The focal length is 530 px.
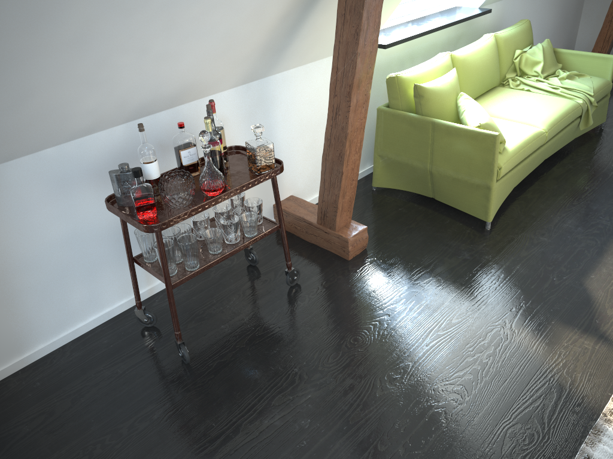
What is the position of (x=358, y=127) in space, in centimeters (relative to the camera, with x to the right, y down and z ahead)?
(26, -52, 270)

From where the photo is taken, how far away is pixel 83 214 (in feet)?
8.00

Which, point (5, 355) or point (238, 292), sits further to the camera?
point (238, 292)

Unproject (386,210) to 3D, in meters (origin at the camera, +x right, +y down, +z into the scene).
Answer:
(0.53, -0.13, 3.53)

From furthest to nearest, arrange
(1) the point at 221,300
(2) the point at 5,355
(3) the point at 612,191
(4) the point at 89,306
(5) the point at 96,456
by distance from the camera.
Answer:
1. (3) the point at 612,191
2. (1) the point at 221,300
3. (4) the point at 89,306
4. (2) the point at 5,355
5. (5) the point at 96,456

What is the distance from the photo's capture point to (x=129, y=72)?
2.11m

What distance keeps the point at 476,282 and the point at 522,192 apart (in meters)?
1.12

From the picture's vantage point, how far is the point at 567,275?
2.84 m

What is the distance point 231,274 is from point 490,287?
1409 millimetres

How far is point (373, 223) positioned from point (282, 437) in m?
1.66

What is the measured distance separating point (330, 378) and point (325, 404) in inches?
5.8

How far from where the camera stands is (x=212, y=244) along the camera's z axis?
95.5 inches

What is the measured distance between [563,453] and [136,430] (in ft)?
5.37

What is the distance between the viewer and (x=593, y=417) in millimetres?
2075

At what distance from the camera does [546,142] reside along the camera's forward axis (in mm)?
3608

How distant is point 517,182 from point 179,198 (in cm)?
238

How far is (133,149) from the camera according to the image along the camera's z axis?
8.24 ft

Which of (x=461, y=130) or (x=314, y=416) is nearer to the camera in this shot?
(x=314, y=416)

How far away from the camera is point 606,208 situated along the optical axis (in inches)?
134

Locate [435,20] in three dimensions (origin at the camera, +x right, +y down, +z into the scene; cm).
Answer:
(98, -158, 402)

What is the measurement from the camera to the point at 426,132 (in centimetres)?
328

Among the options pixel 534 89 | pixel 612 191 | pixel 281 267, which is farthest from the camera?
pixel 534 89

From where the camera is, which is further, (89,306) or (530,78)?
(530,78)
